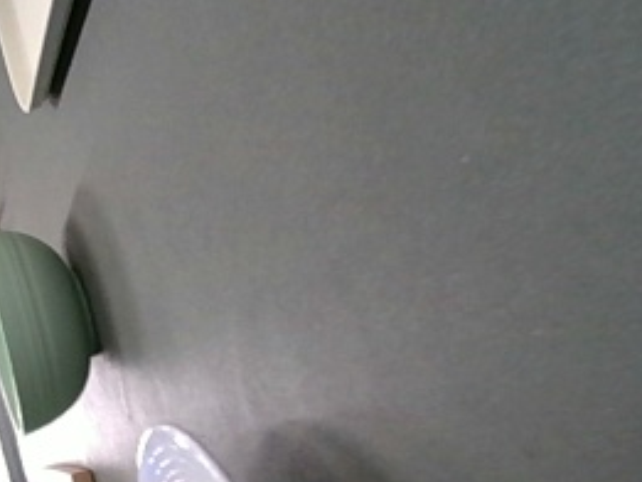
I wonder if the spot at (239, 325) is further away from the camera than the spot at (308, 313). Yep
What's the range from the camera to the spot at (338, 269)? 23.6 cm
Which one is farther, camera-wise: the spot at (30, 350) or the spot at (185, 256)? The spot at (30, 350)
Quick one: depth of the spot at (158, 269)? 39.5 cm
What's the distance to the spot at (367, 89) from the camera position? 20.5 cm
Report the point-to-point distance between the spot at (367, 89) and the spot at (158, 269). 21.0 cm
